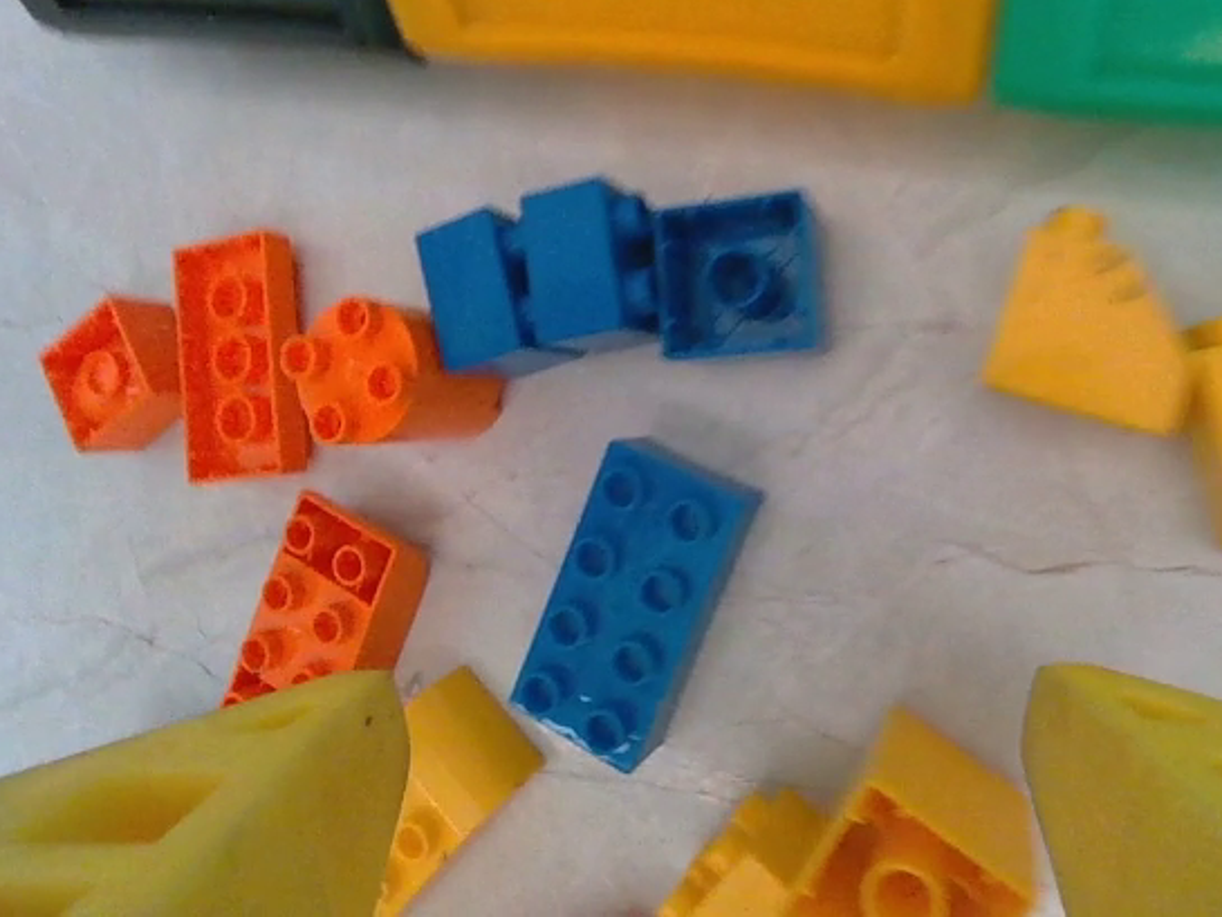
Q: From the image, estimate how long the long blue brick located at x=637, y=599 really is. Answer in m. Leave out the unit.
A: 0.064
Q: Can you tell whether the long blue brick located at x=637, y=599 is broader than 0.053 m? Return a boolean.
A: False
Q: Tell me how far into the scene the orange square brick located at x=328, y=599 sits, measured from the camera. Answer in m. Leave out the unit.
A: 0.211
